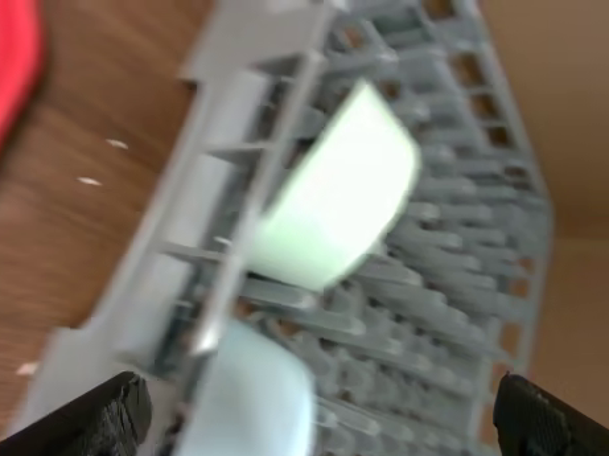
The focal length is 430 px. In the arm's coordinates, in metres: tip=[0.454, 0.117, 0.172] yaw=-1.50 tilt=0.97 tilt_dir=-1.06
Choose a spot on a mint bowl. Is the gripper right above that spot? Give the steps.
Mint bowl: pixel (344, 187)
Going straight down, the gripper lands at: (25, 292)
Gap right in the picture ≈ 0.076 m
Gap up in the picture ≈ 0.050 m
Picture right, in the arm's axes = (cos(yaw), sin(yaw)) = (cos(-1.50), sin(-1.50)) = (0.071, -0.997)
Picture up, in the arm's axes = (-sin(yaw), cos(yaw)) = (0.997, 0.071)
Move = gap right · picture right + gap up · picture up = 0.076 · (0.071, -0.997) + 0.050 · (0.997, 0.071) = (0.055, -0.072) m
New position = tip + move = (0.454, 0.117) + (0.055, -0.072) = (0.509, 0.045) m
Length of the move = √(0.055² + (-0.072)²) = 0.091 m
Lined up (within 0.02 m)? 0.091 ≥ 0.02, so no
